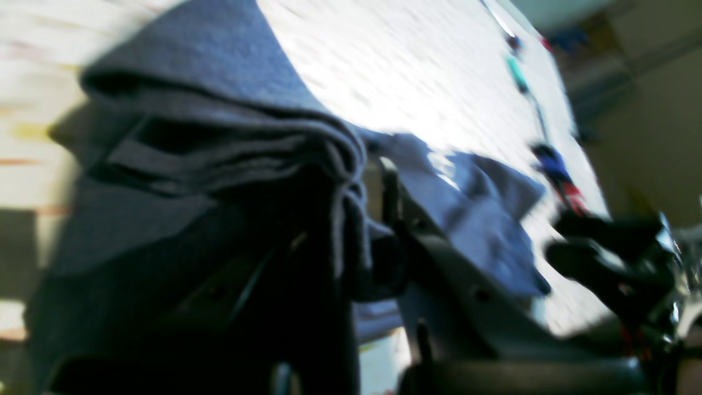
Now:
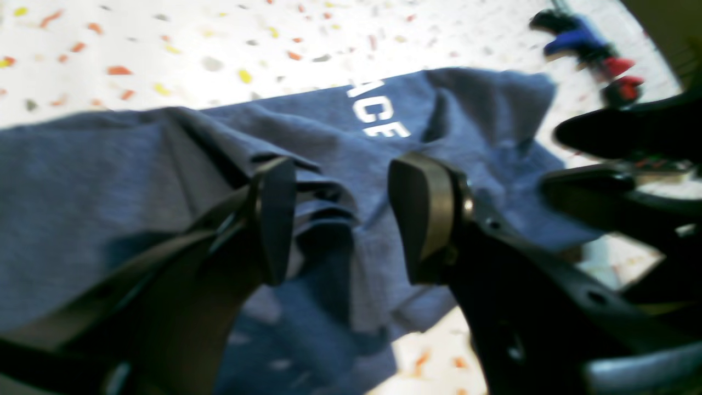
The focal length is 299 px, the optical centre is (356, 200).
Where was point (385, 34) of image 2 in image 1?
[447, 117]
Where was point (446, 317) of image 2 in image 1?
hidden
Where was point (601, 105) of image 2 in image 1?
[559, 213]
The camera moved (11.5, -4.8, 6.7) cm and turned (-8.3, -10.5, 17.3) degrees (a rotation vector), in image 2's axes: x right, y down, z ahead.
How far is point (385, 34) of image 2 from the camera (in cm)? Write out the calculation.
In image 1: (447, 117)
Lens distortion: small
Without the rotation = (447, 117) rotated by (8.3, 10.5, -17.3) degrees = (477, 25)
Parallax in x = 477 - 385 = 92 px
Pixels from centre = 477 - 356 = 121 px
Depth = (focal length * move right - pixels from centre * move ahead) / parallax = (299 * 11.5 - 121 * 6.7) / 92 = (3438.5 - 810.7) / 92 = 2627.8 / 92 = 28.6 cm
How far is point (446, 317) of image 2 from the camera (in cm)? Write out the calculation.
In image 1: hidden, so can't triangulate
Estimated depth ~ 20.2 cm
